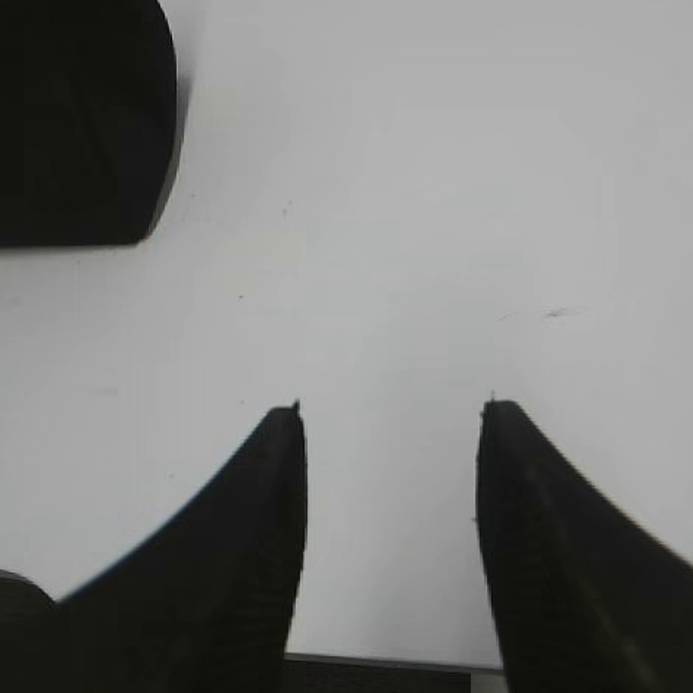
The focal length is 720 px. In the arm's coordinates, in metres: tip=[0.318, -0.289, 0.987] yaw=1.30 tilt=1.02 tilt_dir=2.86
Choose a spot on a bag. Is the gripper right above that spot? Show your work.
Bag: at (49, 119)
Where the gripper would land: (376, 677)
Offset right in the picture ≈ -0.164 m
Offset up in the picture ≈ 0.238 m
Picture right, in the arm's axes = (cos(yaw), sin(yaw)) = (cos(1.30), sin(1.30)) = (0.267, 0.964)
Picture up, in the arm's axes = (-sin(yaw), cos(yaw)) = (-0.964, 0.267)
Move = offset right · picture right + offset up · picture up = -0.164 · (0.267, 0.964) + 0.238 · (-0.964, 0.267) = (-0.273, -0.095) m
Goal = tip + move = (0.318, -0.289) + (-0.273, -0.095) = (0.045, -0.384) m
Length of the move = √((-0.273)² + (-0.095)²) = 0.289 m
Lined up (within 0.02 m)? 0.289 ≥ 0.02, so no
